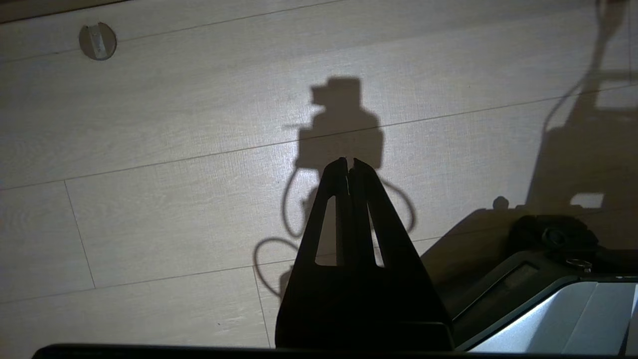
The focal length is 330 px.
[INFO] range to the point at (187, 80): 51.1 cm
[INFO] the point at (552, 317) distance from viewpoint: 30.4 cm
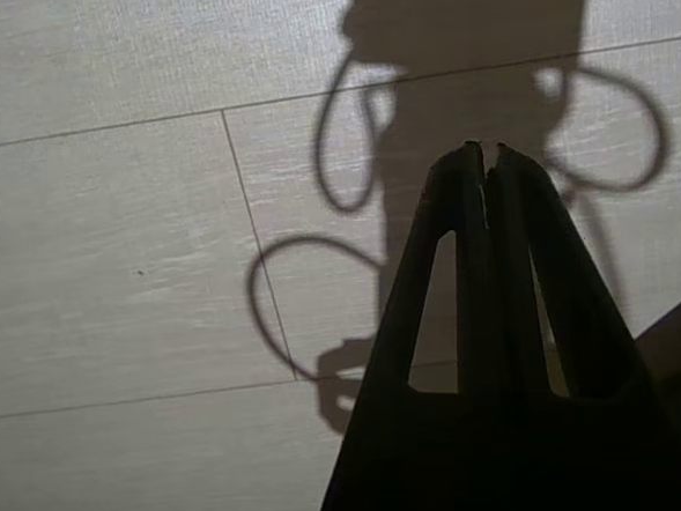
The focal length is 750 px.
[INFO] range to the point at (170, 239): 49.7 cm
[INFO] the point at (86, 65) distance from viewpoint: 44.9 cm
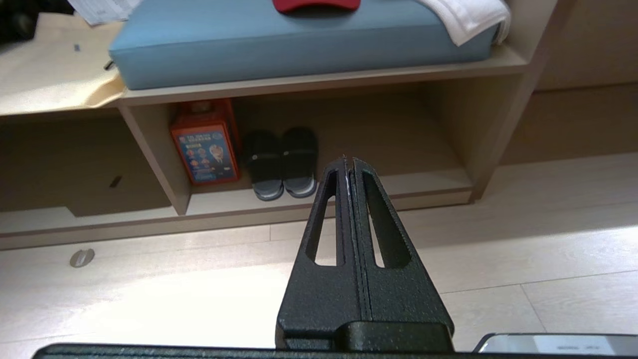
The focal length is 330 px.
[INFO] range to the point at (619, 300): 74.0 cm
[INFO] the point at (474, 102) distance from viewpoint: 83.6 cm
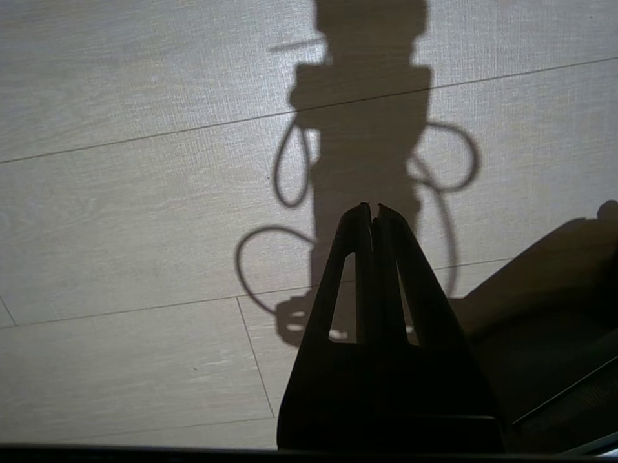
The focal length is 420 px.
[INFO] range to the point at (68, 50): 41.2 cm
[INFO] the point at (480, 173) distance from viewpoint: 42.9 cm
